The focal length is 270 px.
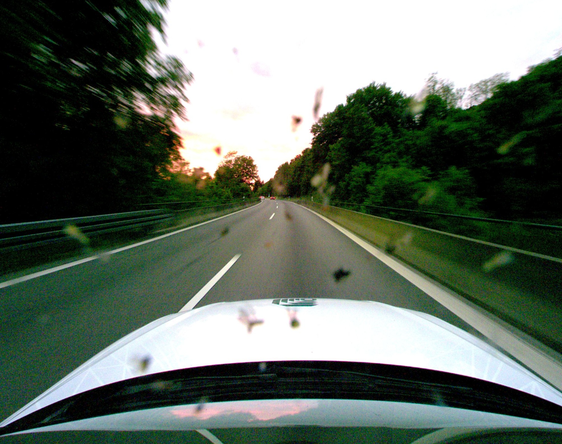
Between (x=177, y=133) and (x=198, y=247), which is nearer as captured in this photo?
(x=198, y=247)

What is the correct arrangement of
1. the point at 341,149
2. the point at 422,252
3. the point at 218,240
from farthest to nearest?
the point at 341,149 → the point at 218,240 → the point at 422,252

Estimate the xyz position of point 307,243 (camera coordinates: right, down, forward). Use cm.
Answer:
(89, 69, 895)

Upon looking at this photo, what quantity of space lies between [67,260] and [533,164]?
48.1 m

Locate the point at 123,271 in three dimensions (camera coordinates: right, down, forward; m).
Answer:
(-3.26, 1.00, 5.93)

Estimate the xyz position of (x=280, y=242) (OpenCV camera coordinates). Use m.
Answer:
(0.01, 0.66, 9.26)

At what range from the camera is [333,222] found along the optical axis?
15366 mm

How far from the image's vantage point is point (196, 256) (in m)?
7.32

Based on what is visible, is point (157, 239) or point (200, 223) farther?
point (200, 223)

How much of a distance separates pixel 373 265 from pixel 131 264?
18.4 feet

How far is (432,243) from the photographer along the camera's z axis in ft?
18.0

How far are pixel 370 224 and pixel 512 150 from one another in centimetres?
4098

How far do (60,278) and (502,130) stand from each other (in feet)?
181

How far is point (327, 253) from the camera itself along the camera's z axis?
7.31m

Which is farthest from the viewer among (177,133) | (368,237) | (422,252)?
(177,133)

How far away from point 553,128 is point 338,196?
3217cm

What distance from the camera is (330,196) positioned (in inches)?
2117

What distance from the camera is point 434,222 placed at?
62.4ft

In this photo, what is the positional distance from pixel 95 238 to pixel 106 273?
451 centimetres

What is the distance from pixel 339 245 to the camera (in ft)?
27.5

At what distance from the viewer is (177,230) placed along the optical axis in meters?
12.9

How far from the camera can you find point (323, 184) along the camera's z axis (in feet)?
218

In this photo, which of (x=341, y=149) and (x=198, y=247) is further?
(x=341, y=149)
